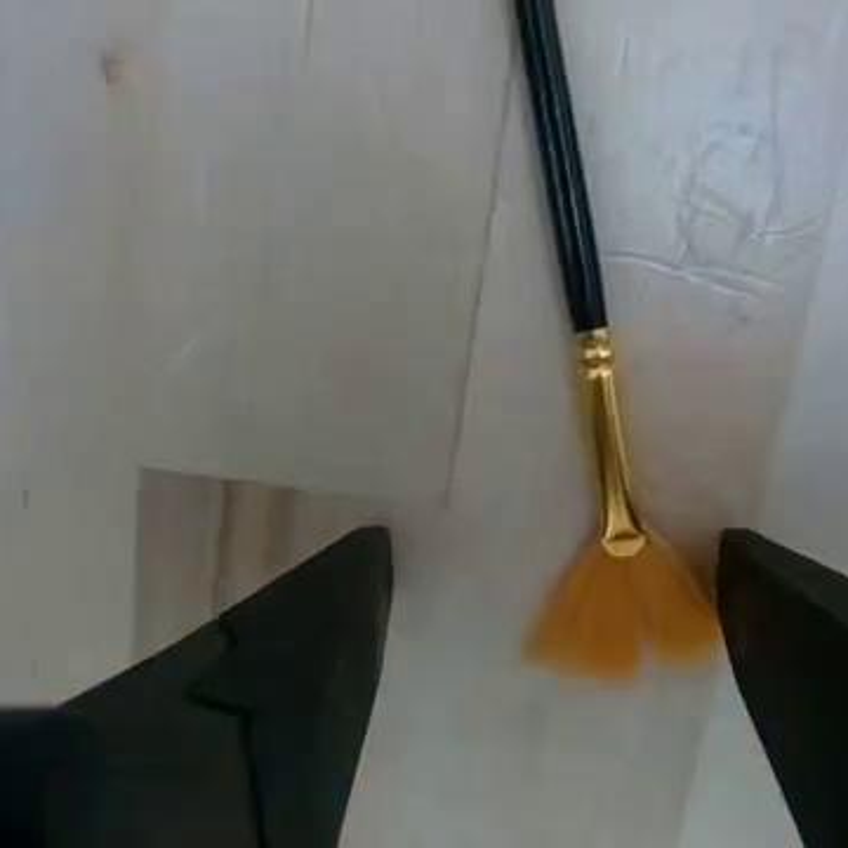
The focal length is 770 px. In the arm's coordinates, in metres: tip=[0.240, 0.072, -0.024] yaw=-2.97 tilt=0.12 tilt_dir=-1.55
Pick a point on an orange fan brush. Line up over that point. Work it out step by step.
Orange fan brush: pixel (606, 547)
Going straight down, the gripper lands at: (558, 560)
Error right in the image ≈ 0.004 m
Error up in the image ≈ 0.006 m
Image right, in the arm's axes = (cos(yaw), sin(yaw)) = (cos(-2.97), sin(-2.97)) = (-0.985, -0.171)
Image up, in the arm's axes = (-sin(yaw), cos(yaw)) = (0.171, -0.985)
Move = error right × image right + error up × image up = 0.004 × (-0.985, -0.171) + 0.006 × (0.171, -0.985) = (-0.003, -0.007) m
Target = tip + move = (0.240, 0.072) + (-0.003, -0.007) = (0.237, 0.065) m
Length of the move = √((-0.003)² + (-0.007)²) = 0.008 m
Lined up already (within 0.02 m)? 0.008 < 0.02, so yes
